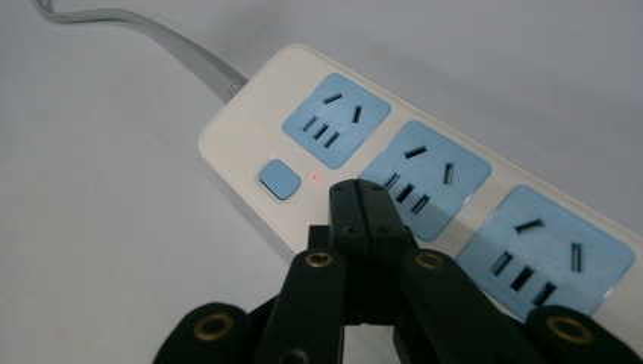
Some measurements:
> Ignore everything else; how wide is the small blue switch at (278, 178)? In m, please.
About 0.011 m across.
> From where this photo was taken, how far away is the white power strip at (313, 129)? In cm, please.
That's 13.3 cm.
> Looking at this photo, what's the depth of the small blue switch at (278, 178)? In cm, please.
The small blue switch at (278, 178) sits about 12.9 cm away.
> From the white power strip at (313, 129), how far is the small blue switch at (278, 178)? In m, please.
Roughly 0.024 m in a straight line.
